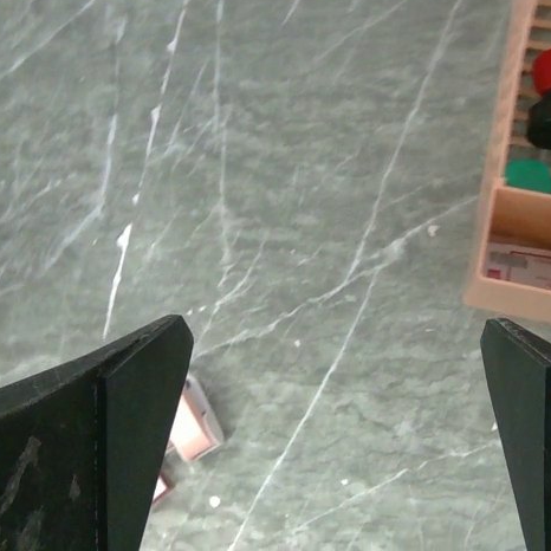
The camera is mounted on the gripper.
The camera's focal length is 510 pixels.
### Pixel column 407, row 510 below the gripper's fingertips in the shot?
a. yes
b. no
a.

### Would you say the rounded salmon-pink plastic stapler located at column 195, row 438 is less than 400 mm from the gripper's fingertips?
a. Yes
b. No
a.

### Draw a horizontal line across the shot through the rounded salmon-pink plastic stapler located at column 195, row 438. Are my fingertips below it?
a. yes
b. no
b.

